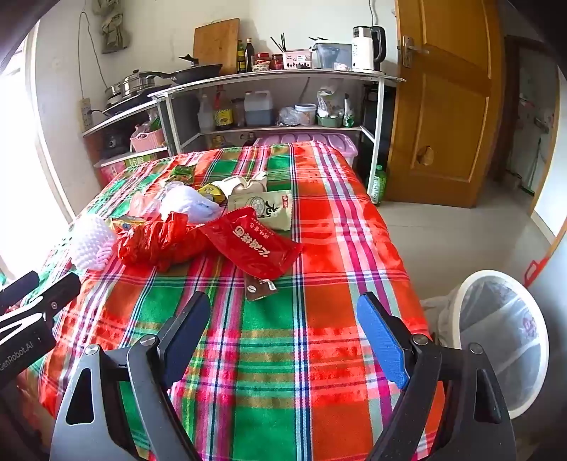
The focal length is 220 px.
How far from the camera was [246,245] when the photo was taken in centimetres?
22.3

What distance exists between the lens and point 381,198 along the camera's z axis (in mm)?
1130

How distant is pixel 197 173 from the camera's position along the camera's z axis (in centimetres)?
38.8

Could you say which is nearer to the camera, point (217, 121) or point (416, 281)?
point (416, 281)

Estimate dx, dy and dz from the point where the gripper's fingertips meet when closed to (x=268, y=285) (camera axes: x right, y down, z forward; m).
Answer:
(-0.013, 0.003, 0.053)

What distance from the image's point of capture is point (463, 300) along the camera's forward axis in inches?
8.39

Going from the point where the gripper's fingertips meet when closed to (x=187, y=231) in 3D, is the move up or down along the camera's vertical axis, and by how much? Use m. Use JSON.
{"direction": "up", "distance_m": 0.043}

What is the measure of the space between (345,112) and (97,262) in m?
1.262

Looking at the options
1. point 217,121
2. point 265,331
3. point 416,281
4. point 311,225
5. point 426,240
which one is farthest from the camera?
point 217,121

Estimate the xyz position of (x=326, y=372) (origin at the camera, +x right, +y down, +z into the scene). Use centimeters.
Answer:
(3.2, 9.6, 13.3)

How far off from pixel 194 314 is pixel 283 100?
4.533ft

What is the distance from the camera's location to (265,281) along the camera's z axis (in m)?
0.186

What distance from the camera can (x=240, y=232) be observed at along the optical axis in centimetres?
23.3

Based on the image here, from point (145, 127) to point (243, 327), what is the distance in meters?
1.231

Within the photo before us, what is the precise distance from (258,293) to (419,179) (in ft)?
4.223

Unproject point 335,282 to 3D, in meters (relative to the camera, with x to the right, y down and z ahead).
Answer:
(0.049, 0.040, 0.195)

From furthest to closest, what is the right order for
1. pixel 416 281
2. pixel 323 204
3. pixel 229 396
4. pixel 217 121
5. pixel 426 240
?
1. pixel 217 121
2. pixel 426 240
3. pixel 416 281
4. pixel 323 204
5. pixel 229 396

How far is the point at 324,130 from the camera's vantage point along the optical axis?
1.175 m

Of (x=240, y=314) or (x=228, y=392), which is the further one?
(x=240, y=314)

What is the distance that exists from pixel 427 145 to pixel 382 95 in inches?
17.05

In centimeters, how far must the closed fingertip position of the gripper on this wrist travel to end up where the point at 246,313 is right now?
6.2

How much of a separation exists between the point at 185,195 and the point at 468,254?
4.202ft

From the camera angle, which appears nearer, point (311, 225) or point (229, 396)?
point (229, 396)

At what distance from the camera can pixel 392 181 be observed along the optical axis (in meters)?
1.116

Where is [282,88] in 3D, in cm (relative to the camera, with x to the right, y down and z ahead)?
(0.3, -91.4, 110.8)

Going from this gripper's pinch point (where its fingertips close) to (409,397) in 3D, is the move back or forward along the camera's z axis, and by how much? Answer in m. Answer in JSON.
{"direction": "back", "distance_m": 0.088}

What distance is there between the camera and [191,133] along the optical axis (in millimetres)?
1097
